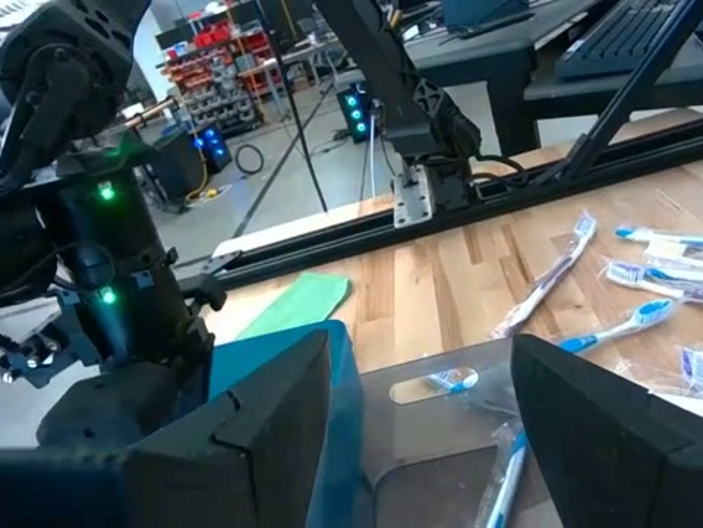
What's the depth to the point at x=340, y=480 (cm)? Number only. 28.7
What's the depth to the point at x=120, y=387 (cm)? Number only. 25.9
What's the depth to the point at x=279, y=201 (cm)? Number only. 366.7
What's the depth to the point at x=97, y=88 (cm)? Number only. 26.1
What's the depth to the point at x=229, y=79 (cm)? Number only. 522.7
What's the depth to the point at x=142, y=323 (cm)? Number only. 29.2
